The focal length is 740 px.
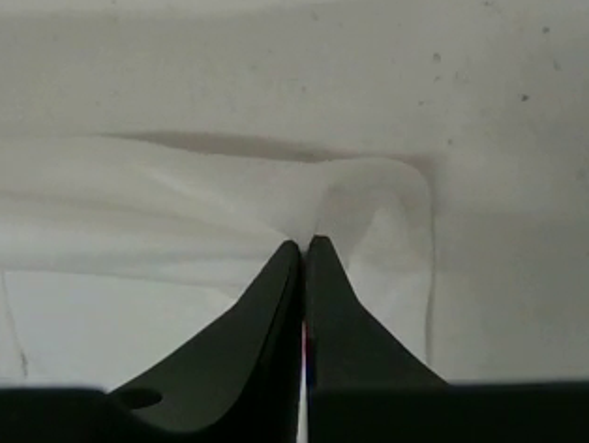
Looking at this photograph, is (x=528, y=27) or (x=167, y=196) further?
(x=167, y=196)

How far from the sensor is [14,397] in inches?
1.39

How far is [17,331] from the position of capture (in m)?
0.398

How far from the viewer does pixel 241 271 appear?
26.1 cm

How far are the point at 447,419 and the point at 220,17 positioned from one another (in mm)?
228

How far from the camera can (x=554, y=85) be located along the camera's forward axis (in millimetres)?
179

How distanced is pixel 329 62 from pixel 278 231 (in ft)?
0.192

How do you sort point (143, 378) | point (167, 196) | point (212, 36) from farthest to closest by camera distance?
1. point (167, 196)
2. point (212, 36)
3. point (143, 378)

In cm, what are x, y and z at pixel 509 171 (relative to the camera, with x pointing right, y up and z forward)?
(5.7, 1.3, 19.3)

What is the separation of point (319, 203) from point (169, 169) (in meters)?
0.068

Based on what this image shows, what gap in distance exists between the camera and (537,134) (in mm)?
185

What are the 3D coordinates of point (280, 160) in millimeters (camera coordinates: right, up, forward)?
(-5, 20, 245)

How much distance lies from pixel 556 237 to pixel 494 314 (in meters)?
0.031

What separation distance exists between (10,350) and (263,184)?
0.754ft

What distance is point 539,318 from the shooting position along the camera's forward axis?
7.86 inches

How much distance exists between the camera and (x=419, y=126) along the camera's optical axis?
0.207 metres

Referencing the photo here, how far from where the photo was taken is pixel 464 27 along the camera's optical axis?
19.0 centimetres

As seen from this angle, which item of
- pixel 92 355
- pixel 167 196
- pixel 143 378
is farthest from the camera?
pixel 92 355

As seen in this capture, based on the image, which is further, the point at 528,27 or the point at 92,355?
the point at 92,355

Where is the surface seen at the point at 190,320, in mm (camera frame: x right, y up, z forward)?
(-41, -39, 300)

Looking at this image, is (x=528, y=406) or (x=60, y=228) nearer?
(x=528, y=406)

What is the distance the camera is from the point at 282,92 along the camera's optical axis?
237 mm

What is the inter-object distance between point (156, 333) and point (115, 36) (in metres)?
0.123
